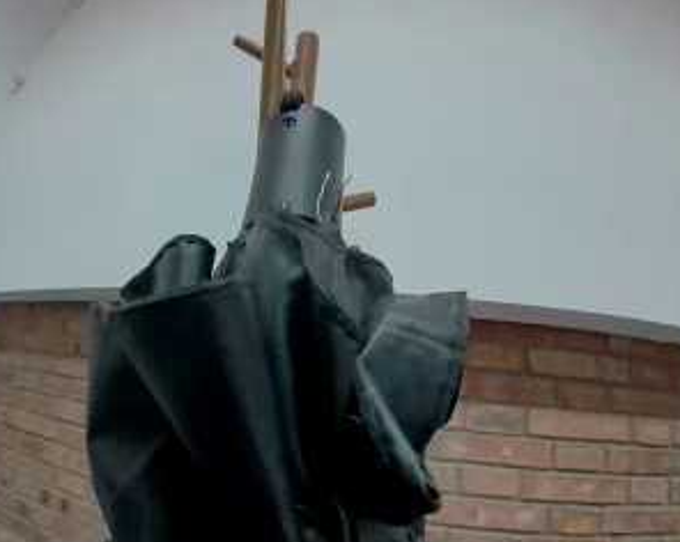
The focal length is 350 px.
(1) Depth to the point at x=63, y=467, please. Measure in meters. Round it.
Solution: About 0.57m.
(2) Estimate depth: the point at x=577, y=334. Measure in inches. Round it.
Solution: Around 26in.
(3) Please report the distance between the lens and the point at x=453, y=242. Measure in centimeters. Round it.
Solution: The point at x=453, y=242 sits about 60cm away.
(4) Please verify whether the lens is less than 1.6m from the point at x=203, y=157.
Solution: yes
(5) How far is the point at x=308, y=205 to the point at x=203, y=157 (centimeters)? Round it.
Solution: Straight line: 71cm.
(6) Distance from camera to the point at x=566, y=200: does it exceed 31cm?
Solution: yes
